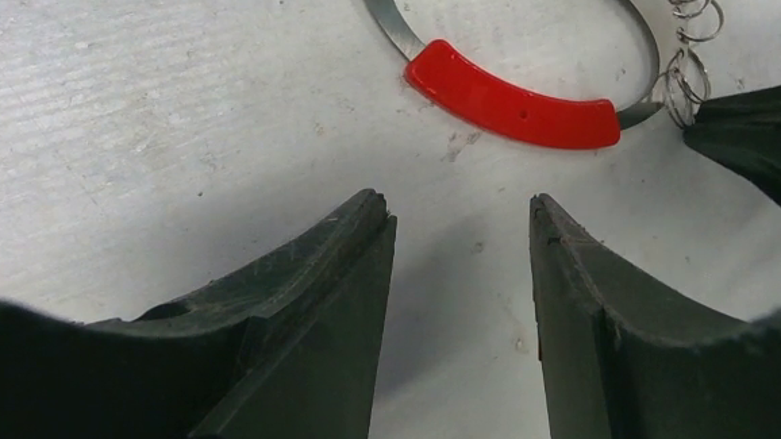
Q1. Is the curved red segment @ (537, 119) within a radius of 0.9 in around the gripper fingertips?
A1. no

